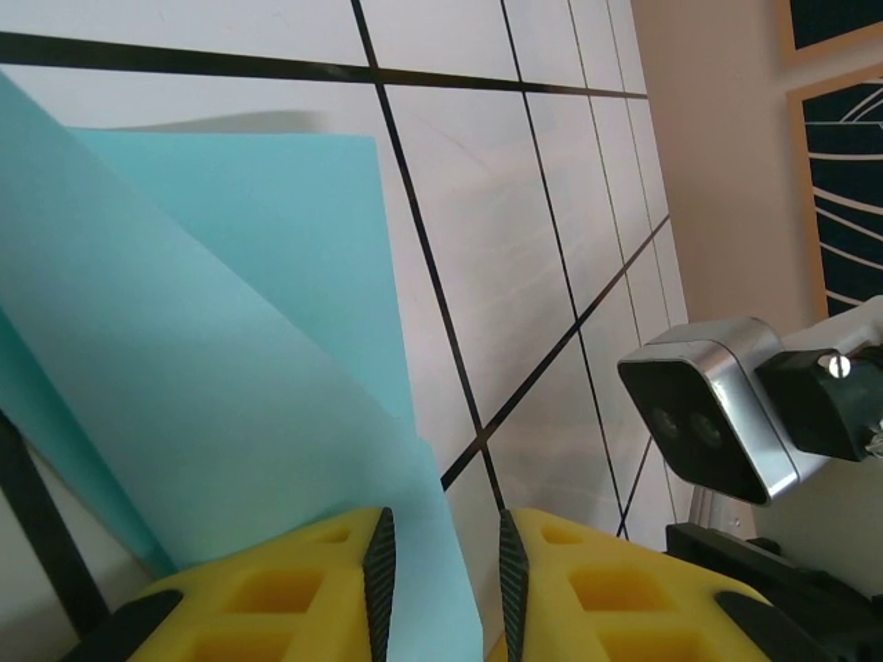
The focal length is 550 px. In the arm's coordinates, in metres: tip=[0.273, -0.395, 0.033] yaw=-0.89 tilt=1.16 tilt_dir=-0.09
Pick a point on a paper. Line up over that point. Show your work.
Paper: at (206, 345)
Spot straight below the gripper: (339, 525)
Gap right in the picture ≈ -0.040 m
Gap up in the picture ≈ 0.027 m
Picture right, in the arm's axes = (cos(yaw), sin(yaw)) = (cos(-0.89), sin(-0.89)) = (0.629, -0.777)
Picture up, in the arm's axes = (-sin(yaw), cos(yaw)) = (0.777, 0.629)
Move = gap right × picture right + gap up × picture up = -0.040 × (0.629, -0.777) + 0.027 × (0.777, 0.629) = (-0.004, 0.048) m
Target = tip + move = (0.273, -0.395) + (-0.004, 0.048) = (0.269, -0.347) m
Distance to move = √((-0.004)² + 0.048²) = 0.048 m
Lined up before the move (within 0.02 m)? 0.048 ≥ 0.02, so no
